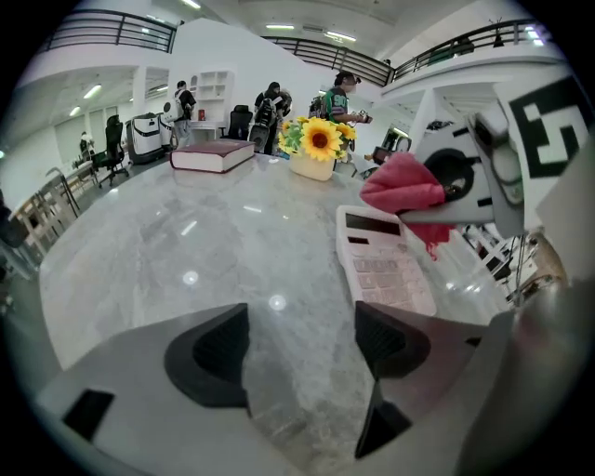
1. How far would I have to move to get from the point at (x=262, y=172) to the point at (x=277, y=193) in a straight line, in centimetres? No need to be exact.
approximately 12 cm
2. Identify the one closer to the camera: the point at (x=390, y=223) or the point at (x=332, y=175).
the point at (x=390, y=223)
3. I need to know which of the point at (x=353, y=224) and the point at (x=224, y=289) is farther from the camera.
the point at (x=353, y=224)
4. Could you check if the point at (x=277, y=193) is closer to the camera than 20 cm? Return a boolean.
false
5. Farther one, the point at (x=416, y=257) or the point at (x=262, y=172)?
the point at (x=262, y=172)
